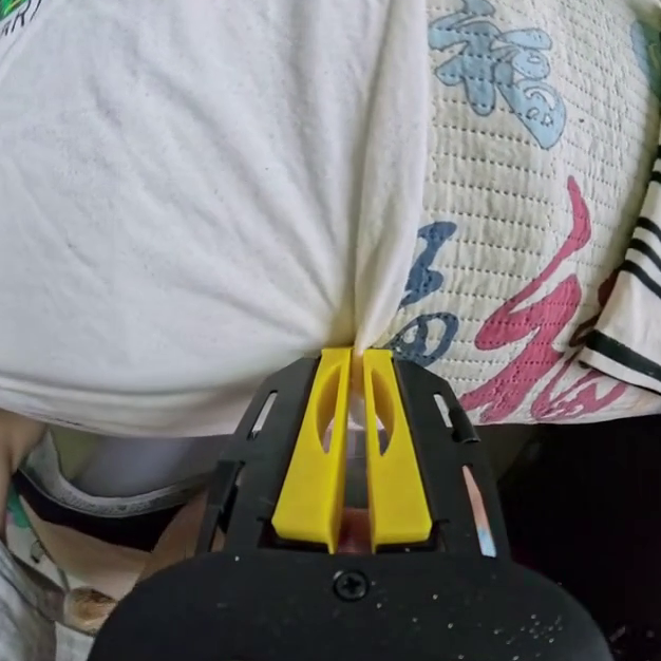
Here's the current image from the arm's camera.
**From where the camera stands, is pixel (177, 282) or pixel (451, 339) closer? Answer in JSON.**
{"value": "pixel (177, 282)"}

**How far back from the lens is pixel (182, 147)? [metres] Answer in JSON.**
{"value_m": 0.109}

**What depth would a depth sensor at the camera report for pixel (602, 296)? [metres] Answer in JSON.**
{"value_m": 0.141}

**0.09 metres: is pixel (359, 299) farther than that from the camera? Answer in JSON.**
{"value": true}

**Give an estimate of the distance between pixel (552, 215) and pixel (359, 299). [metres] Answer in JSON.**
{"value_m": 0.112}

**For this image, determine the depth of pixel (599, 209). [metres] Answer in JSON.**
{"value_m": 0.124}

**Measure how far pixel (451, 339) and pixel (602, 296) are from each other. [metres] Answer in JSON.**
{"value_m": 0.113}

